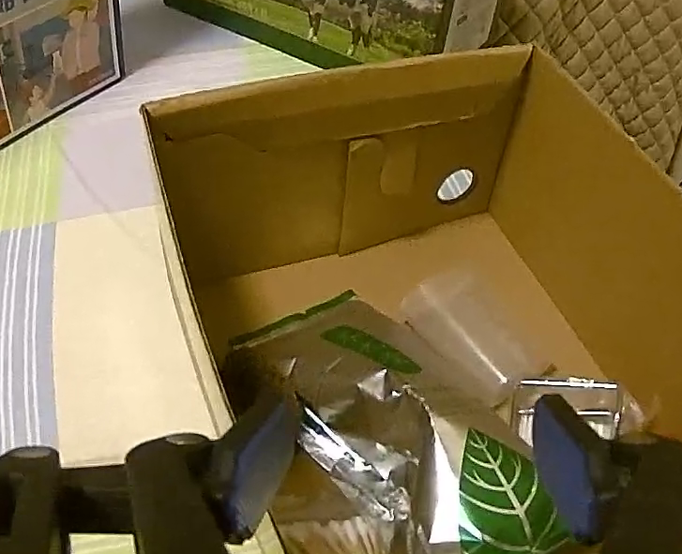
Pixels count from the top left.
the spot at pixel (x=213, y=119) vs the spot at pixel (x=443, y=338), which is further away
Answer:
the spot at pixel (x=443, y=338)
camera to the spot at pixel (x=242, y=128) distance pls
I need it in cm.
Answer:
approximately 31.9 cm
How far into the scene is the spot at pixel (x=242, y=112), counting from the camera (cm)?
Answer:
approximately 31.2 cm
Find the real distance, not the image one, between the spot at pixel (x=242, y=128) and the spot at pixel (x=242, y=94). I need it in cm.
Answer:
approximately 1.9 cm
